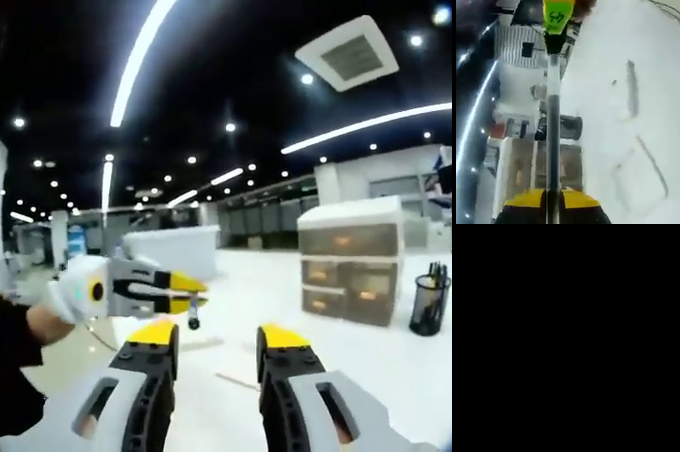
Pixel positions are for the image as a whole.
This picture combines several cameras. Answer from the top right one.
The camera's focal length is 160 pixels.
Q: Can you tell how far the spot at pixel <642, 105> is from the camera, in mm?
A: I'd estimate 237mm.
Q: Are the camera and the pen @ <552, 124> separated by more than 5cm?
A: yes
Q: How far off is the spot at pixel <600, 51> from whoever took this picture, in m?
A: It's about 0.445m away.
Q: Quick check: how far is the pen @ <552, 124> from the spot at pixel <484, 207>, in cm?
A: Estimated: 555.1cm.
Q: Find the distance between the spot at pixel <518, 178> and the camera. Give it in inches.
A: Close to 13.8in.
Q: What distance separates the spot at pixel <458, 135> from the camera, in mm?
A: 3060mm.
